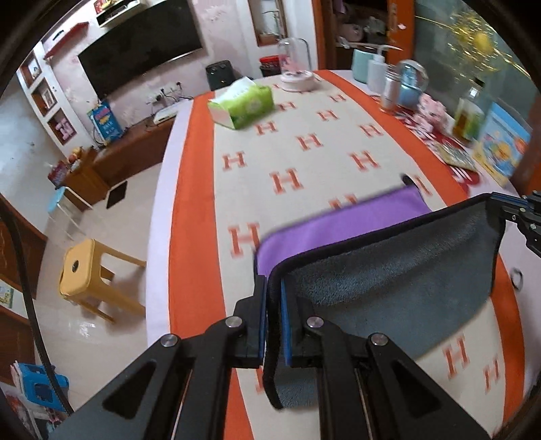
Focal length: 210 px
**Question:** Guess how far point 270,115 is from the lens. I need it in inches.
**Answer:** 17.6 in.

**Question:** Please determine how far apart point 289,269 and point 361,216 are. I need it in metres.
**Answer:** 0.184 m.

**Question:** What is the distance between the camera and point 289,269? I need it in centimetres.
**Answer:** 12.7 cm.

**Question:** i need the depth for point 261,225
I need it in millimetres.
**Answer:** 289 mm.

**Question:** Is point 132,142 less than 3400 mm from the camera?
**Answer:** Yes.

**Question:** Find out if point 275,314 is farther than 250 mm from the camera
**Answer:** No.

